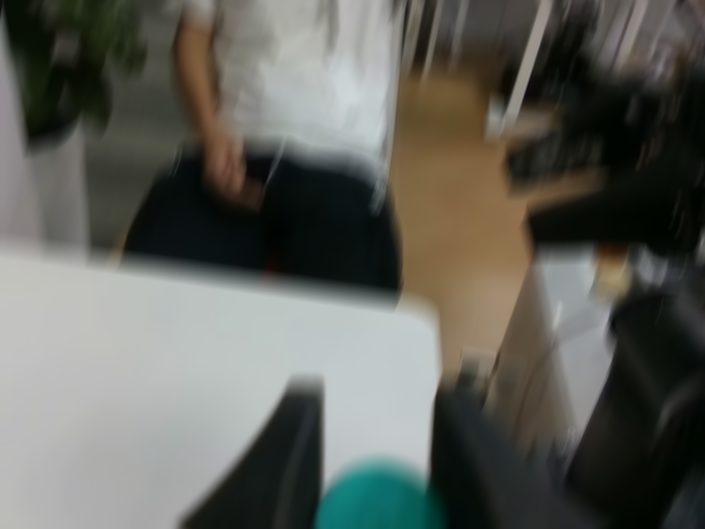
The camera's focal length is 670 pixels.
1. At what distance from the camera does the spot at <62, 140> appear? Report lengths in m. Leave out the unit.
1.22
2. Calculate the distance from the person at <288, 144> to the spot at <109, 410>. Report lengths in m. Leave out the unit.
0.66
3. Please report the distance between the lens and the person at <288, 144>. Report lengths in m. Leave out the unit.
1.09
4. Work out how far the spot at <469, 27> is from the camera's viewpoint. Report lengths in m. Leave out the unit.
3.46
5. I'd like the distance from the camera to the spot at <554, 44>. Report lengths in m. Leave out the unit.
2.90
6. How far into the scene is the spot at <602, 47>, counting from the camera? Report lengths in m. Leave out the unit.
2.98
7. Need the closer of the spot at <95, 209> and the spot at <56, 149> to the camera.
spot at <56, 149>
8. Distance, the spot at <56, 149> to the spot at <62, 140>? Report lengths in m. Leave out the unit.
0.02
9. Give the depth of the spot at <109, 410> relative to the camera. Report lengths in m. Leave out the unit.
0.52
